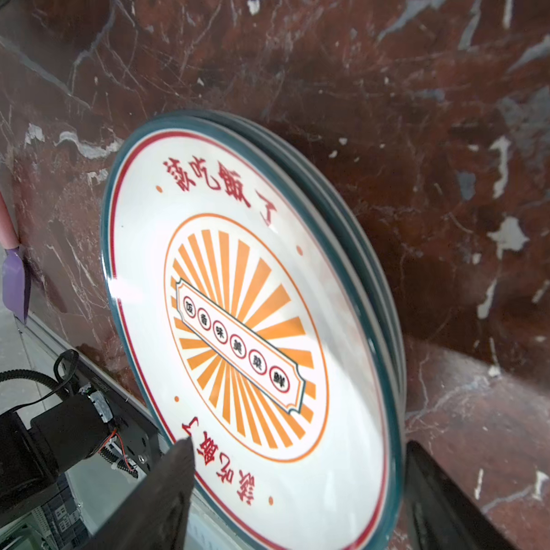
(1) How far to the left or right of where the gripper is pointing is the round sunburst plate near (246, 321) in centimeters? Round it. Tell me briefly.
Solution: 2 cm left, approximately.
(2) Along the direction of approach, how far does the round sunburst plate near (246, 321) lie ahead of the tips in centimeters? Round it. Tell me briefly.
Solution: Roughly 6 cm.
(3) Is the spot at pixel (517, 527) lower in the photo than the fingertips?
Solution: Yes.
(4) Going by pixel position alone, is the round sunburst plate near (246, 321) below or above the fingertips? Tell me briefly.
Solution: In the camera image, the round sunburst plate near (246, 321) is above the fingertips.
